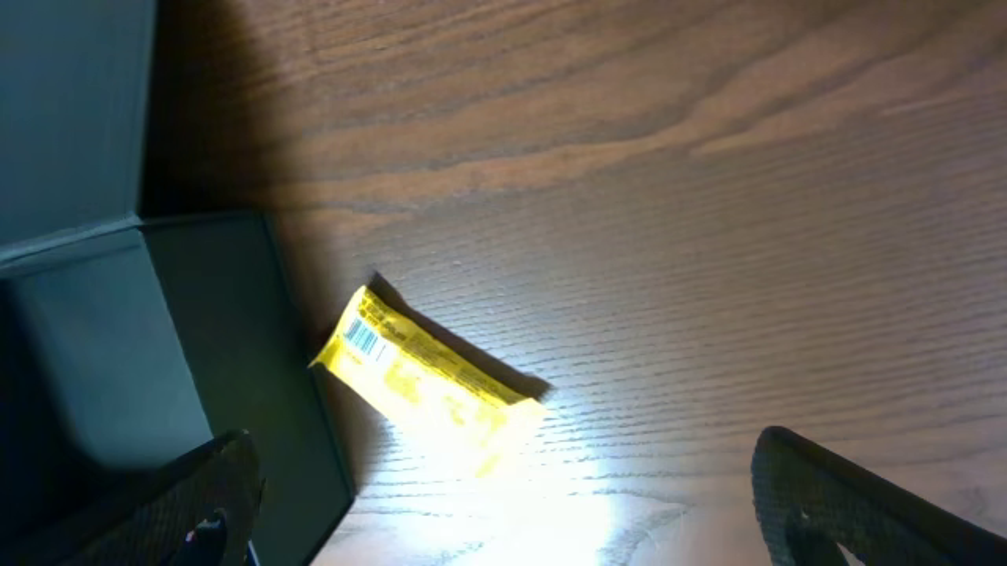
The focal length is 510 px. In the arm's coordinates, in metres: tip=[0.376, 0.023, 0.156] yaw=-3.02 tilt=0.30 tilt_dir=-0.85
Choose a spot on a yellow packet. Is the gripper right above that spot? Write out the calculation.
Yellow packet: pixel (428, 390)
Going straight down, the gripper lands at: (557, 290)
Error right in the picture ~ -0.063 m
Error up in the picture ~ -0.052 m
Picture right, in the arm's axes = (cos(yaw), sin(yaw)) = (cos(-3.02), sin(-3.02)) = (-0.993, -0.121)
Picture up, in the arm's axes = (-sin(yaw), cos(yaw)) = (0.121, -0.993)
Move = error right * picture right + error up * picture up = -0.063 * (-0.993, -0.121) + (-0.052) * (0.121, -0.993) = (0.056, 0.059) m
Goal = tip + move = (0.376, 0.023) + (0.056, 0.059) = (0.432, 0.082) m
Distance to move = sqrt(0.056**2 + 0.059**2) = 0.081 m
Lined up (within 0.02 m)? 0.081 >= 0.02, so no
